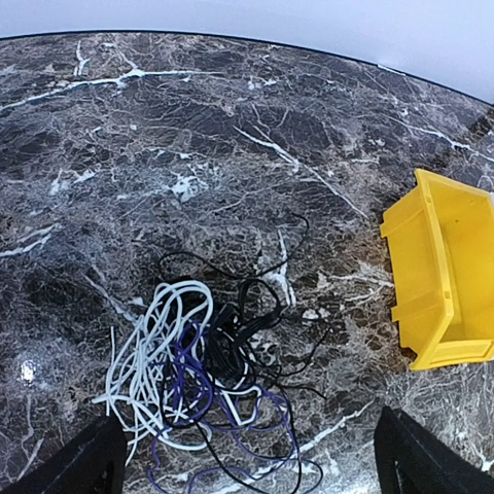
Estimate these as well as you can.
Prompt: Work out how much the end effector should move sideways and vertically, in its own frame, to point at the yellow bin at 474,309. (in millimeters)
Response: right: 249 mm / down: 106 mm

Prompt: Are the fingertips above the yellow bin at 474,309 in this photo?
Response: no

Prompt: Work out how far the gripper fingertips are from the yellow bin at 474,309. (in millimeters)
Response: 343 mm

